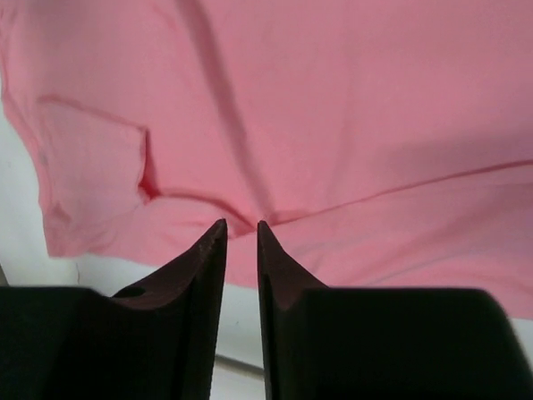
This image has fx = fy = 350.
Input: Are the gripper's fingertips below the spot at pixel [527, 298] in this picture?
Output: No.
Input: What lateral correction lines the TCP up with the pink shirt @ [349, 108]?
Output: Probably 7 centimetres to the right.
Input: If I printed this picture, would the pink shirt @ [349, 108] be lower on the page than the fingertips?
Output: No.
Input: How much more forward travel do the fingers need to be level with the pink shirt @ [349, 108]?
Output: 11 centimetres more.
